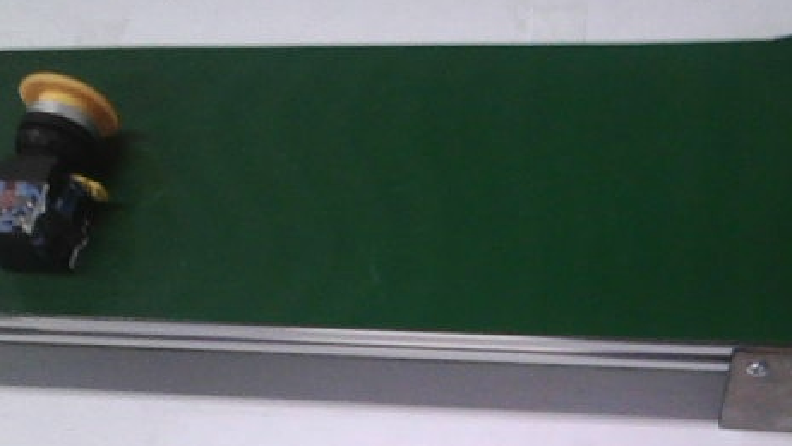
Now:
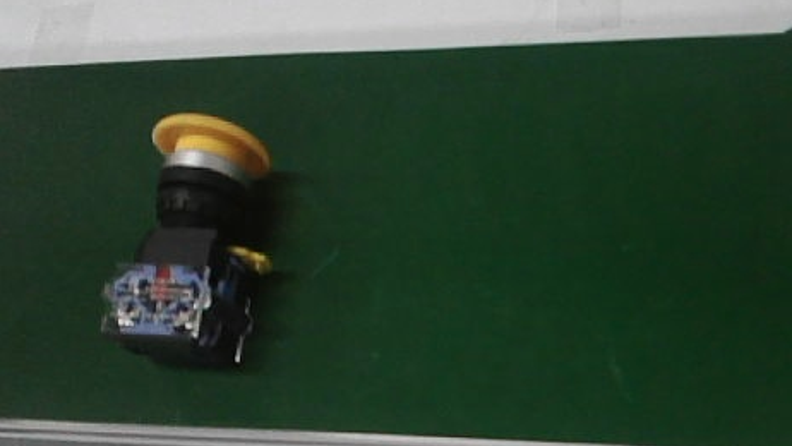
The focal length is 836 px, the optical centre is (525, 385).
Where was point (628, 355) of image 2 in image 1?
[582, 266]
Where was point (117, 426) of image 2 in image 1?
[142, 319]
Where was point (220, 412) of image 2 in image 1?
[233, 309]
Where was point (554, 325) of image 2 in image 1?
[521, 242]
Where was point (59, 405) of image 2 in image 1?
[91, 302]
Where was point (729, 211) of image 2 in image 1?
[668, 157]
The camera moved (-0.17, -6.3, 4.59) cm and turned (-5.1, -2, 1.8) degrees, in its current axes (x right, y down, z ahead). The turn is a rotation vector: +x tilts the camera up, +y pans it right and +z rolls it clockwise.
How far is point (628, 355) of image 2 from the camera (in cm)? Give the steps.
Same point in image 1: (582, 266)
Lens distortion: small
With the camera's turn undone = (582, 266) rotated by (5.1, 2, -1.8) degrees = (608, 186)
Parallax in y = 186 - 355 = -169 px
Pixels from centre = 186 - 385 = -199 px
Depth = (focal length * move down - pixels from centre * move ahead) / parallax = (836 * (-6.3) - (-199) * 4.59) / (-169) = (-5266.8 - (-913.41)) / (-169) = -4353.39 / (-169) = 25.8 cm
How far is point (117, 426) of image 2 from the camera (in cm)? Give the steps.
Same point in image 1: (142, 319)
Lens distortion: small
With the camera's turn undone = (142, 319) rotated by (5.1, 2, -1.8) degrees = (170, 257)
Parallax in y = 257 - 426 = -169 px
Pixels from centre = 257 - 385 = -128 px
Depth = (focal length * move down - pixels from centre * move ahead) / parallax = (836 * (-6.3) - (-128) * 4.59) / (-169) = (-5266.8 - (-587.52)) / (-169) = -4679.28 / (-169) = 27.7 cm
